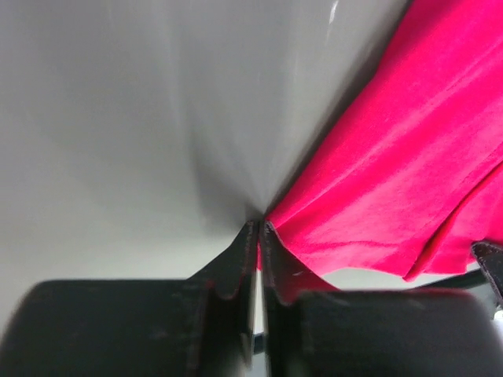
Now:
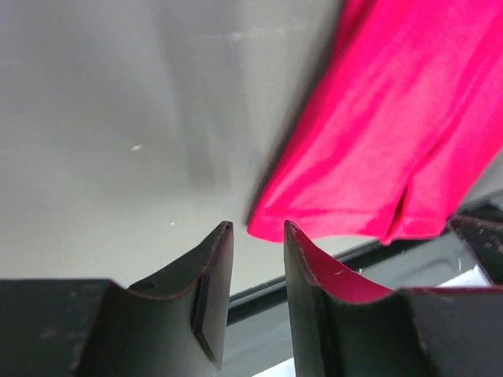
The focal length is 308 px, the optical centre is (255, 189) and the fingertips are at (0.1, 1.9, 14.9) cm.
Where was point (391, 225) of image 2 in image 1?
[416, 262]
